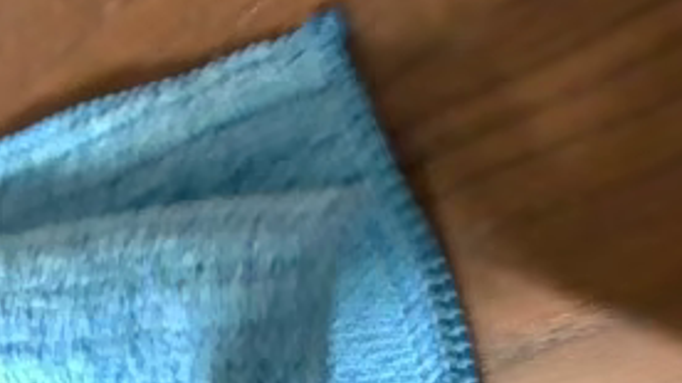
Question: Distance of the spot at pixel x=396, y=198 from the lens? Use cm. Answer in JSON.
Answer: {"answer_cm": 12.2}

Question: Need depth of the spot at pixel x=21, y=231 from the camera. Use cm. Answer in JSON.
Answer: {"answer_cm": 15.4}

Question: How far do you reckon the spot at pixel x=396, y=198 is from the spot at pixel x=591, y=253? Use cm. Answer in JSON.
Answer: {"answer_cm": 2.9}

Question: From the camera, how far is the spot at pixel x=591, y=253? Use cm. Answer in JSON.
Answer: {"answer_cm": 11.3}

